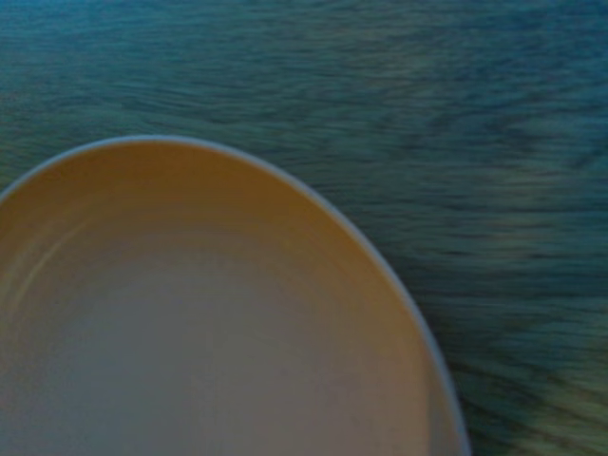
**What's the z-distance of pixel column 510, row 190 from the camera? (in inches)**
Close to 5.8 in.

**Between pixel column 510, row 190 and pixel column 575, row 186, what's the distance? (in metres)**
0.015 m

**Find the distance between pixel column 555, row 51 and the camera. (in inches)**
That's 5.6 in.

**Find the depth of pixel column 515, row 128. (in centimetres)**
I'd say 14.6 cm.

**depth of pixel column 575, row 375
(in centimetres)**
The depth is 14.1 cm.

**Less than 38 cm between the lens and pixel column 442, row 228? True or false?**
true

